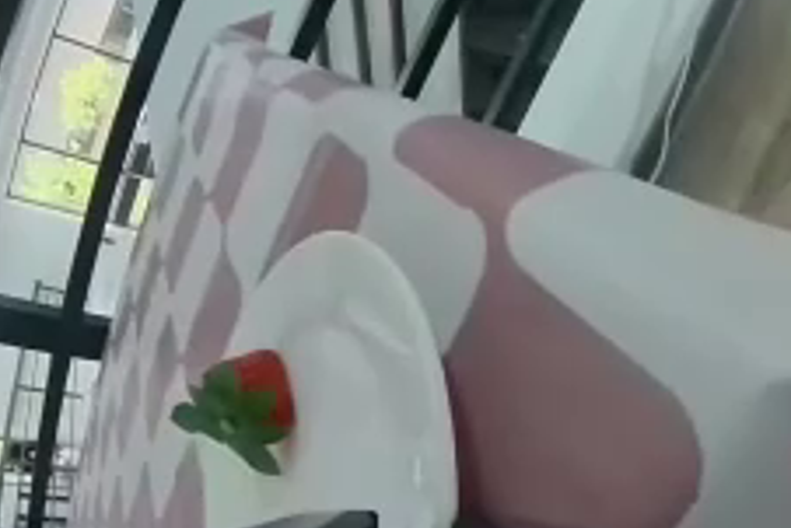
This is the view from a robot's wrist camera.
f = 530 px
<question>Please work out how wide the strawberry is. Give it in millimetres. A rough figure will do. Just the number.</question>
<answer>34</answer>
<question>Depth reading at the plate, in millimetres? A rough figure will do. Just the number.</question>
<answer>152</answer>
